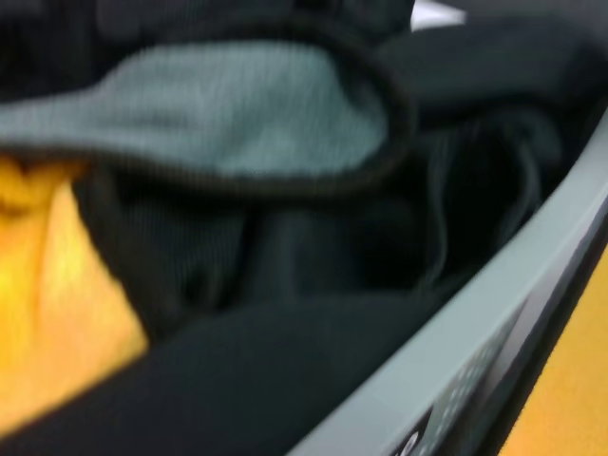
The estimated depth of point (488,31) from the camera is 18.4 cm.
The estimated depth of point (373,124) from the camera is 15.6 cm.
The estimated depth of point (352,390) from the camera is 9.6 cm.
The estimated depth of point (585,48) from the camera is 17.9 cm.
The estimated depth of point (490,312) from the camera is 11.1 cm.
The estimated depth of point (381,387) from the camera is 9.6 cm.
